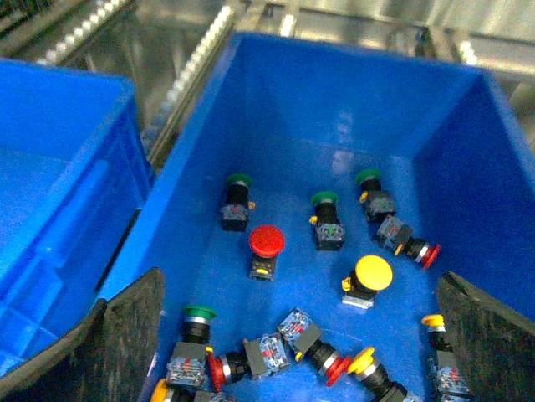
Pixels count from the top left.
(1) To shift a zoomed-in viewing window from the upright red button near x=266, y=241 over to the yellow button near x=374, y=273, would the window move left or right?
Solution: right
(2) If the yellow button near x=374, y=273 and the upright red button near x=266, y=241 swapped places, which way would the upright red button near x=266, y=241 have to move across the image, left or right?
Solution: right
